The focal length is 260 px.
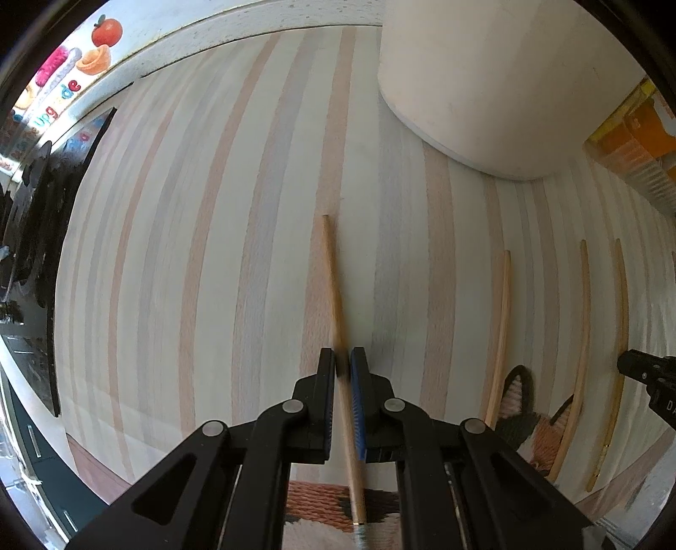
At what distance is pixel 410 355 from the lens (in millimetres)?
146

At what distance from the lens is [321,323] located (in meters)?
0.15

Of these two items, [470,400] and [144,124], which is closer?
[470,400]

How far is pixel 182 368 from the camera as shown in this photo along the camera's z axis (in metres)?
0.15

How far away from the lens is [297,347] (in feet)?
0.49

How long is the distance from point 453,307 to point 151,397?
0.761ft

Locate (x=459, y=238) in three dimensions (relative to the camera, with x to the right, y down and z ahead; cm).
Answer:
(8.0, -3.0, 15.5)

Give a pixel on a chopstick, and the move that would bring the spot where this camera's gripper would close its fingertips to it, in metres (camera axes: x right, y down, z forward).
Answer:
(334, 287), offset (-0.002, -0.032, 0.021)

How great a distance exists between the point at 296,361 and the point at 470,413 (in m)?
0.12

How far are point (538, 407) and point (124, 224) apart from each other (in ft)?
1.25

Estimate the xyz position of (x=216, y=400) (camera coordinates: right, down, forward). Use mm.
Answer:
(-83, 79, 148)

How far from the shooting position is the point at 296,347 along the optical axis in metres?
0.15

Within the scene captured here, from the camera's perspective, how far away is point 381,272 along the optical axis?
15.5 centimetres

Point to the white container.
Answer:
(498, 85)

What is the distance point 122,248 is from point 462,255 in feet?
0.90

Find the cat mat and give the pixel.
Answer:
[527, 427]

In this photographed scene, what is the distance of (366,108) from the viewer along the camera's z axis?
17.4 centimetres

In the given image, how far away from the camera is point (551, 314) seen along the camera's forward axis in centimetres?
14.4
